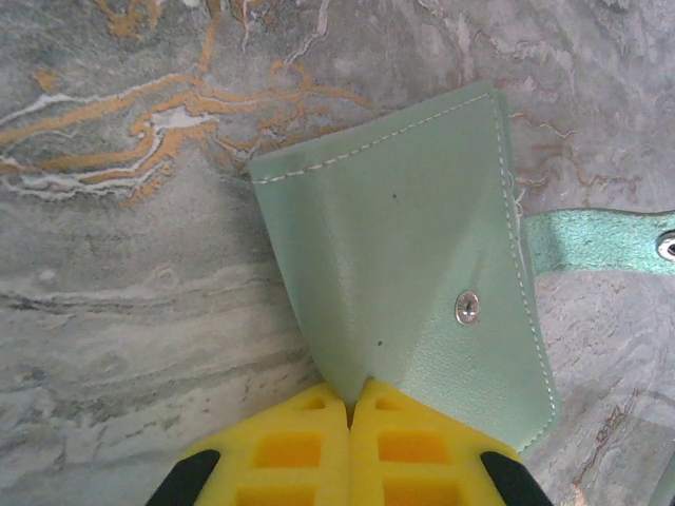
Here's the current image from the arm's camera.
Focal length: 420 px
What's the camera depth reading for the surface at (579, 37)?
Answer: 15.6cm
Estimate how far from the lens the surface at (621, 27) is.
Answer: 17.9cm
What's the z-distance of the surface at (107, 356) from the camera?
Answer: 6.7cm
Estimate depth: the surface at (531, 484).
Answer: 5.5cm
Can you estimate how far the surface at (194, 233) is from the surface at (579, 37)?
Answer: 16.3cm
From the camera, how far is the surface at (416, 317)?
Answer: 9.1cm
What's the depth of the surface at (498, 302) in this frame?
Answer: 10.9cm
